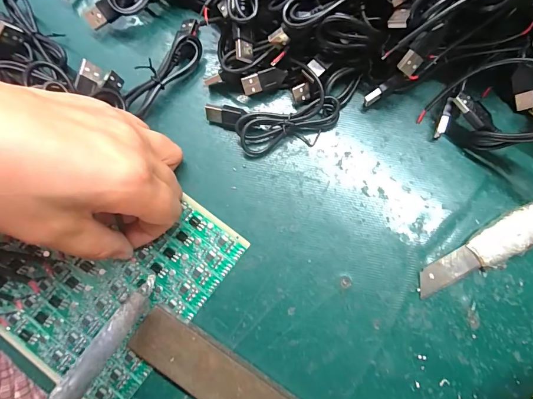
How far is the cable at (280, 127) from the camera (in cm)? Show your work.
Opposite edges: (207, 120), (340, 110)
Physical size ≈ 9.7 cm
Size in the image = √((340 − 207)² + (120 − 110)²) = 133 px
Focal length ≈ 330 px
Distance = focal length × physical size / size in the image = 330 × 9.7 / 133 = 24.1 cm
